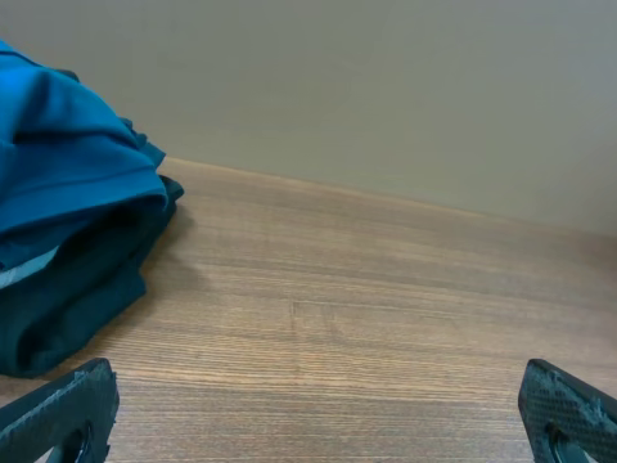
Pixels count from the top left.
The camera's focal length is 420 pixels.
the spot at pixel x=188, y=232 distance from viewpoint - 45 centimetres
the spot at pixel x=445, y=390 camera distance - 34 centimetres
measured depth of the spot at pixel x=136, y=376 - 29 centimetres
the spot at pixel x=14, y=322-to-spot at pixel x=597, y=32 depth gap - 30 centimetres
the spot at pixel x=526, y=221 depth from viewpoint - 72 centimetres
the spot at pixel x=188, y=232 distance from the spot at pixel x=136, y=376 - 19 centimetres
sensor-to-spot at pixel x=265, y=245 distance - 46 centimetres
